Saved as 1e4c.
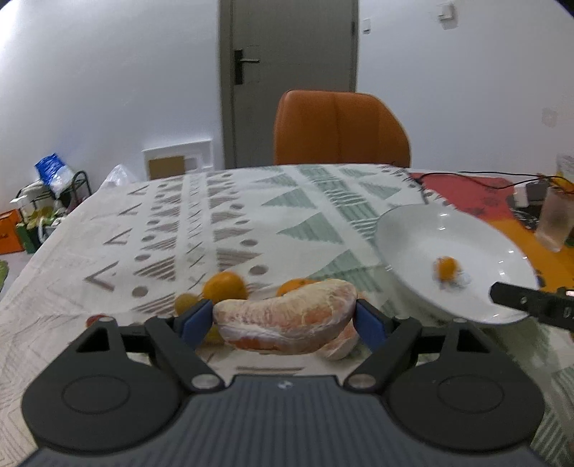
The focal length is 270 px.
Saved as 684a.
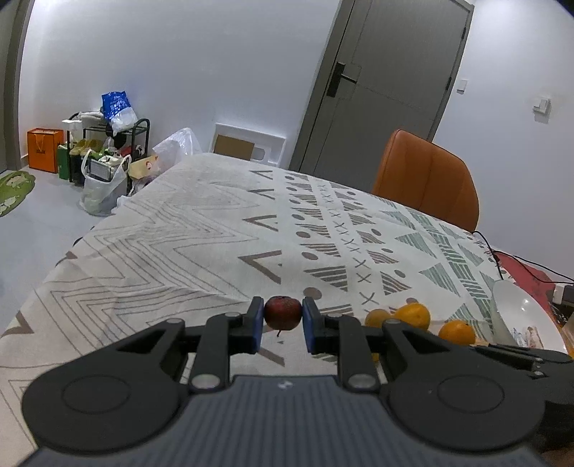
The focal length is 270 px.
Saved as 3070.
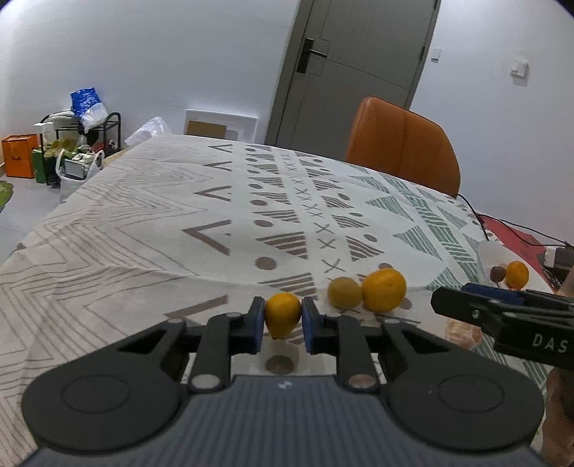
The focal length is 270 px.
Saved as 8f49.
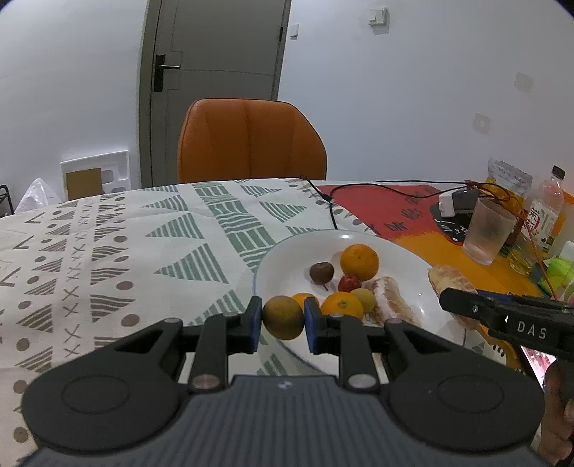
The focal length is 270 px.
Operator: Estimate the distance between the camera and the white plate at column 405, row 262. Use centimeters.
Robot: 29.2 cm
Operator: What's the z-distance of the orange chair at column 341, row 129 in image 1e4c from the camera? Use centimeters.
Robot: 79.3 cm
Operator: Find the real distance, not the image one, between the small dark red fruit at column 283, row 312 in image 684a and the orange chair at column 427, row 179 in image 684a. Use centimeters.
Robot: 85.9 cm
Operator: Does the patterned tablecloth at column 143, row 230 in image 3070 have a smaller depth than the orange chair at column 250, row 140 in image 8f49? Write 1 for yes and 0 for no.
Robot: 1
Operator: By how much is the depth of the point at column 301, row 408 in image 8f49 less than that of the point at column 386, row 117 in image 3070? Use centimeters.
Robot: 65.8 cm
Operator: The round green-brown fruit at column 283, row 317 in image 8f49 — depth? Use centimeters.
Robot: 12.6 cm
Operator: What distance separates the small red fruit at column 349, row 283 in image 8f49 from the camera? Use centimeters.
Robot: 26.1 cm
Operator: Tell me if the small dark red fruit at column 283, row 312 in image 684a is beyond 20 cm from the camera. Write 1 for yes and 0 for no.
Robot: 0
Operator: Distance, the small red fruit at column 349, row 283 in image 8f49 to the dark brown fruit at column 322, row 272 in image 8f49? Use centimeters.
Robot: 3.0 cm
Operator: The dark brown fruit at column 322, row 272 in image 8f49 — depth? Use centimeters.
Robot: 27.2 cm
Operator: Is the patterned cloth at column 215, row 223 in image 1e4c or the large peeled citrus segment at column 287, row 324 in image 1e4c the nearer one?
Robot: the large peeled citrus segment
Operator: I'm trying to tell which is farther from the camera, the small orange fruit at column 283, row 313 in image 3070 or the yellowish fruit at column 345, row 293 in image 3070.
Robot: the yellowish fruit
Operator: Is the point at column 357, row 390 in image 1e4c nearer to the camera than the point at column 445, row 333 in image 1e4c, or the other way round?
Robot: the point at column 357, row 390 in image 1e4c
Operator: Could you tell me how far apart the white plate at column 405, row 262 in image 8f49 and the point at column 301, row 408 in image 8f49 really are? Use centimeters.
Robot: 27.9 cm
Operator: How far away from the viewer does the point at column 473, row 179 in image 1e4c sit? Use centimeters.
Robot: 56.5 cm
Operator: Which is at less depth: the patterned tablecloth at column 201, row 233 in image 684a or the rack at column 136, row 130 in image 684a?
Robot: the patterned tablecloth
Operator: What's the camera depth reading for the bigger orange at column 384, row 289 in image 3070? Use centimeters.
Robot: 19.4 cm
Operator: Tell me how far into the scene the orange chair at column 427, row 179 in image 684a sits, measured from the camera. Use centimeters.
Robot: 79.7 cm
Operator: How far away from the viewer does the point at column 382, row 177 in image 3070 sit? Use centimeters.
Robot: 50.9 cm
